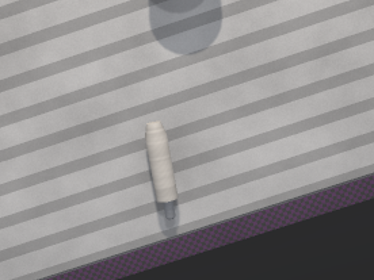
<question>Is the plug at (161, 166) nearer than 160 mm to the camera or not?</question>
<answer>No.</answer>
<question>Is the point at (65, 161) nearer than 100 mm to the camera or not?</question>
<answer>No.</answer>
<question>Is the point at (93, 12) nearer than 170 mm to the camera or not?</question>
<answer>No.</answer>
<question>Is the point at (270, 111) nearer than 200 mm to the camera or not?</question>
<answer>No.</answer>
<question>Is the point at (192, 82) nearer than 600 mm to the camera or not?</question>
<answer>Yes.</answer>
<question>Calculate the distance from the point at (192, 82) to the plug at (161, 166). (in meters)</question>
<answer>0.048</answer>
